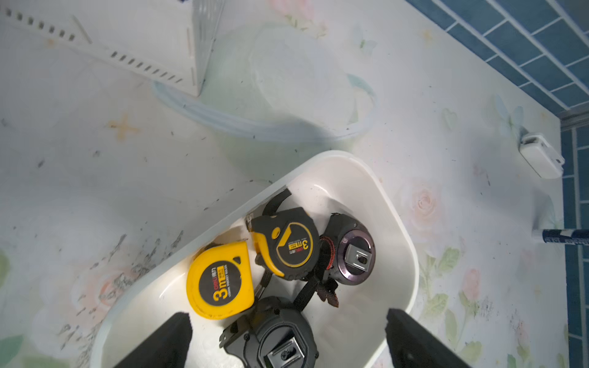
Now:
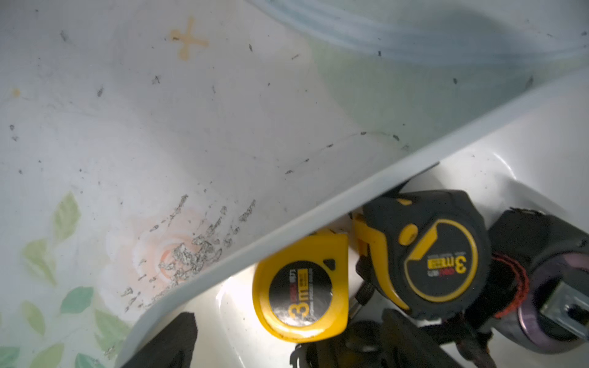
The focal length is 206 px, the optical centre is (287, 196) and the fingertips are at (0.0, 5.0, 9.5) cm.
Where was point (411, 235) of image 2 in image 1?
[277, 232]
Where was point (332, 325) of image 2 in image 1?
[244, 299]
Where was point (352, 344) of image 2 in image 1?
[260, 309]
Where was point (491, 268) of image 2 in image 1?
[321, 245]
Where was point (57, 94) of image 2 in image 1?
out of view
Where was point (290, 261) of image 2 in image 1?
[211, 263]
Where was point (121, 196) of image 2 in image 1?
[60, 244]
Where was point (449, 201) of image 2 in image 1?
[294, 213]
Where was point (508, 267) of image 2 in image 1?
[327, 242]
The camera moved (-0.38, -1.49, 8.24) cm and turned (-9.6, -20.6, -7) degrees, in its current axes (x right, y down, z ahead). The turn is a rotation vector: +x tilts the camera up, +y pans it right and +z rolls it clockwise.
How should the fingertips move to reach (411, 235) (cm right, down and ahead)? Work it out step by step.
In image 1: (277, 232)
Lens distortion: small
Without the rotation = (277, 232) rotated by (9.6, 20.6, 7) degrees = (350, 201)
Parallax in x = 350 - 411 = -61 px
Pixels from centre = 350 - 287 = 63 px
Depth = (focal length * move right - pixels from centre * move ahead) / parallax = (206 * (-0.38) - 63 * 8.24) / (-61) = (-78.28 - 519.12) / (-61) = -597.4 / (-61) = 9.8 cm
Right of the camera ~ 5.9 cm
Down from the camera ~ 1.7 cm
Offset = (right, down, depth) - fingertips = (5.9, 1.7, 9.8) - (0.0, 5.0, 9.5) = (5.9, -3.3, 0.3) cm
Would the fingertips close on that exact spot? no
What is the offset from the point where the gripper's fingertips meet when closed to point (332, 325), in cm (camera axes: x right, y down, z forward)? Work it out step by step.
In image 1: (244, 299)
Lens distortion: small
Without the rotation = (244, 299) rotated by (9.6, 20.6, 7) degrees = (310, 256)
Parallax in y = 256 - 325 = -69 px
Pixels from centre = 256 - 196 = 60 px
Depth = (focal length * move down - pixels from centre * move ahead) / parallax = (206 * (-1.49) - 60 * 8.24) / (-69) = (-306.94 - 494.4) / (-69) = -801.34 / (-69) = 11.6 cm
Right of the camera ~ 2.5 cm
Down from the camera ~ 6.8 cm
Offset = (right, down, depth) - fingertips = (2.5, 6.8, 11.6) - (0.0, 5.0, 9.5) = (2.5, 1.8, 2.1) cm
Would the fingertips close on that exact spot? no
